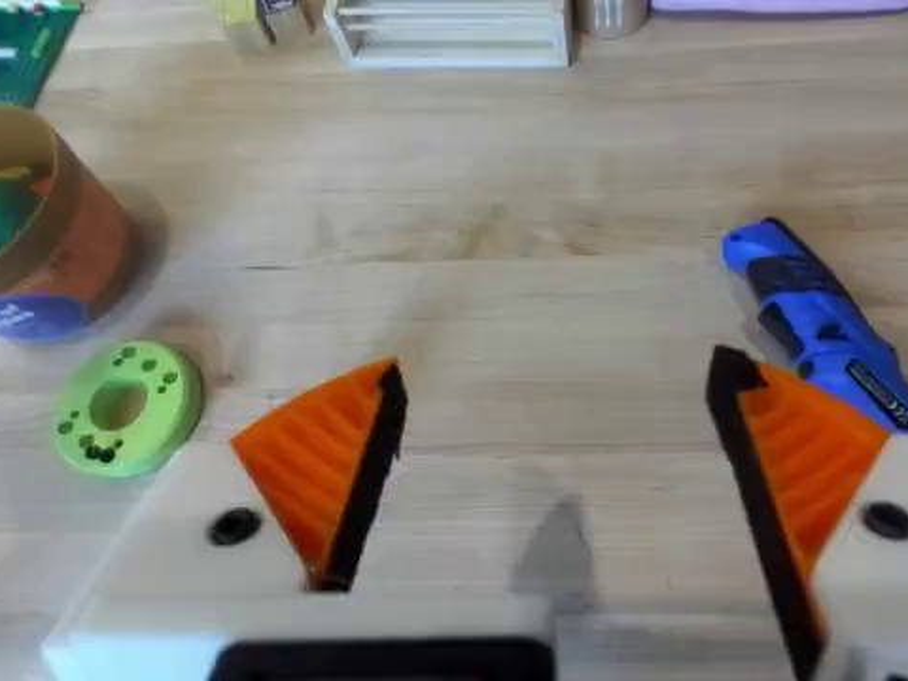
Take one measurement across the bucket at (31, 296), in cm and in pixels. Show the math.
Actual size ≈ 15.0 cm
Opposite edges: (33, 114), (33, 341)
Size in pixels = 341 − 114 = 227 px
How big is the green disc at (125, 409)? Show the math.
Actual size ≈ 9.1 cm
Opposite edges: (55, 409), (199, 409)
Size in pixels = 199 − 55 = 144 px
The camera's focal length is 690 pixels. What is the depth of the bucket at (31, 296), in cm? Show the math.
Distance = focal length × actual size ÷ size in pixels = 690 × 15.0 ÷ 227 = 45.6 cm
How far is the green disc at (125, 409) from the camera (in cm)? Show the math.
Distance = focal length × actual size ÷ size in pixels = 690 × 9.1 ÷ 144 = 43.6 cm
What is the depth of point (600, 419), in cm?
43.2
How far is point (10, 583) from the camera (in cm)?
42.0
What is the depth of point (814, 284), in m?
0.417
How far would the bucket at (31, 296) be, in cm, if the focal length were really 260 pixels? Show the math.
Distance = focal length × actual size ÷ size in pixels = 260 × 15.0 ÷ 227 = 17.2 cm
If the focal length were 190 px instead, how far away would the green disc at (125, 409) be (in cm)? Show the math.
Distance = focal length × actual size ÷ size in pixels = 190 × 9.1 ÷ 144 = 12.0 cm
